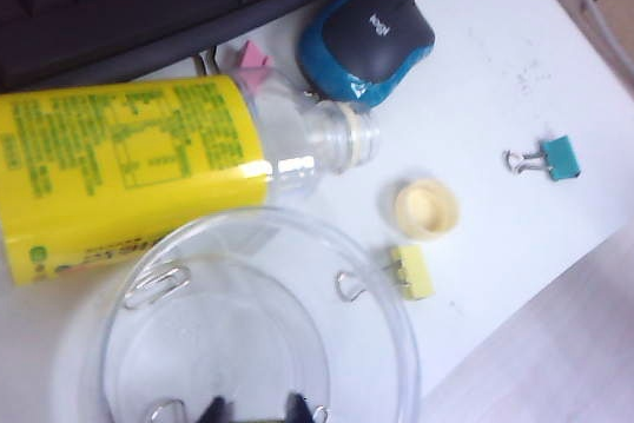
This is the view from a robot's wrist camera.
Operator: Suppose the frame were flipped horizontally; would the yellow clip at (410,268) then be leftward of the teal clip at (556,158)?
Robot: No
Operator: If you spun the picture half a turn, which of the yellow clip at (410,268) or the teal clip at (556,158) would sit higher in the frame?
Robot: The yellow clip
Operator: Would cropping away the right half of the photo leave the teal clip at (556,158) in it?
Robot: No
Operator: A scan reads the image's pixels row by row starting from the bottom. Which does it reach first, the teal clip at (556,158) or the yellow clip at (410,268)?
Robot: The yellow clip
